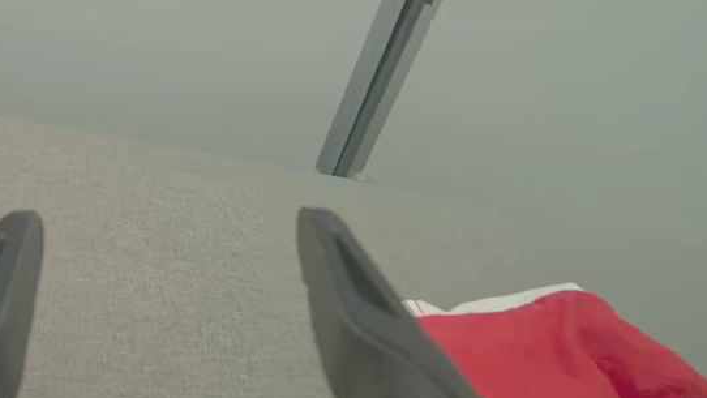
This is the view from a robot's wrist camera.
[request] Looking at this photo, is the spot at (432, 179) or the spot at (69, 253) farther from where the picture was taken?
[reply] the spot at (432, 179)
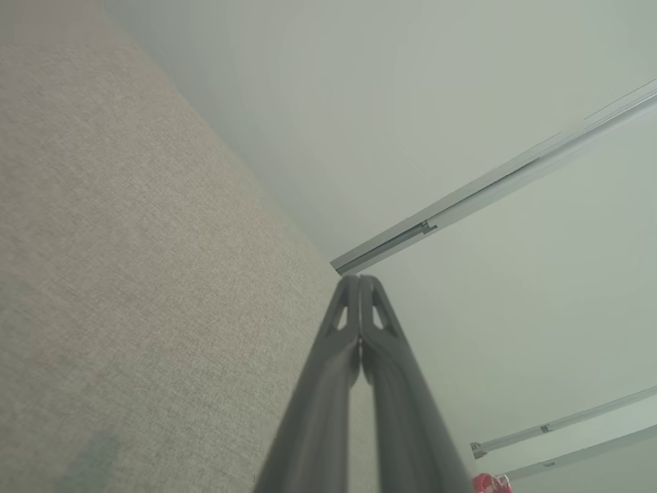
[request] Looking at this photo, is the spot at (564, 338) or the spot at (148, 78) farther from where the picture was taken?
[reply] the spot at (564, 338)
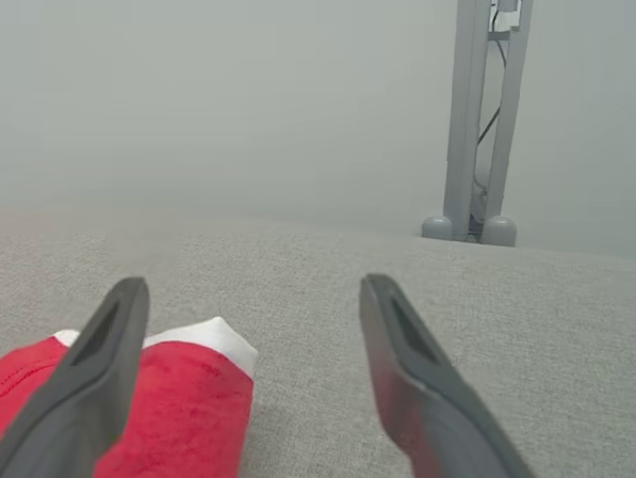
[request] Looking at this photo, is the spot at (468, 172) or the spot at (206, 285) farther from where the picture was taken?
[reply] the spot at (468, 172)
